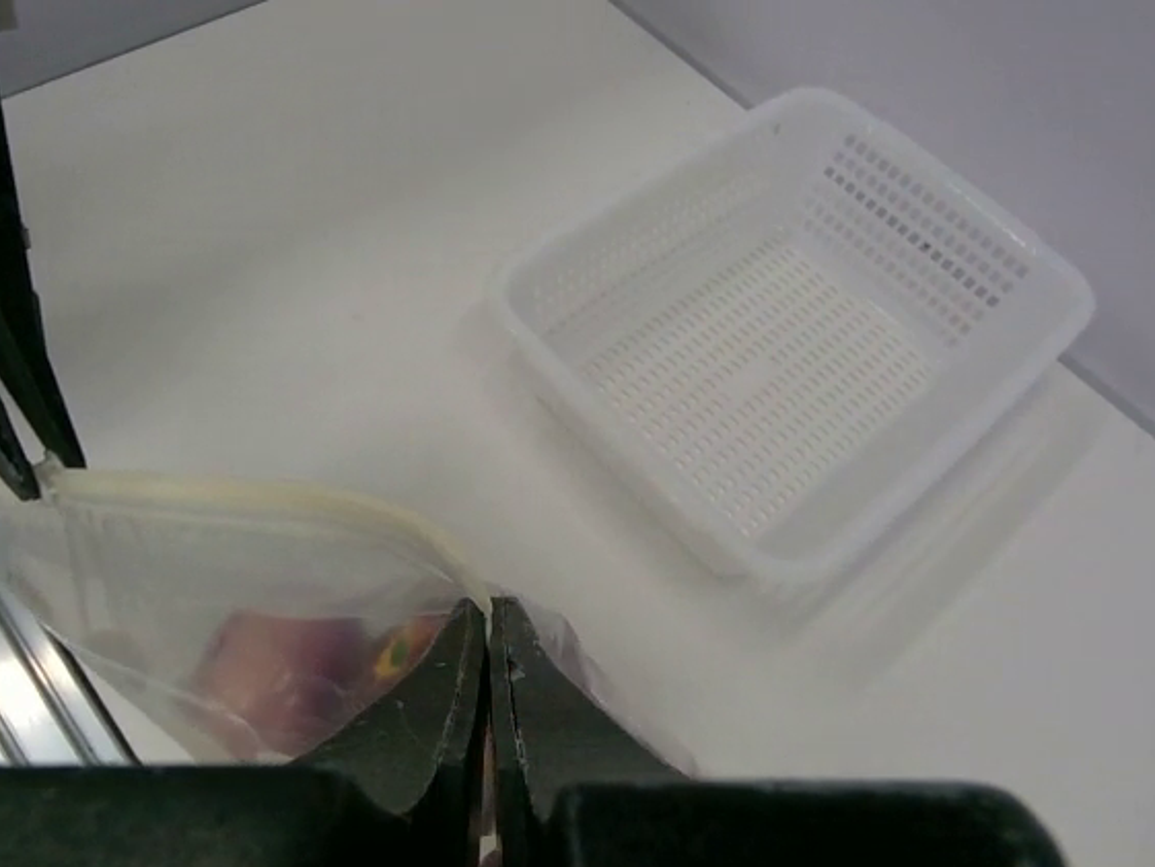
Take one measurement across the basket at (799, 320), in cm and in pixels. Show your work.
Physical span ≈ 26.3 cm
Opposite edges: (658, 177), (943, 472)
Apparent span = √((943 - 658)² + (472 - 177)²) = 410 px
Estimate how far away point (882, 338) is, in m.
0.62
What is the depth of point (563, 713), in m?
0.09
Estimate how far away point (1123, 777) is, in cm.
49.0
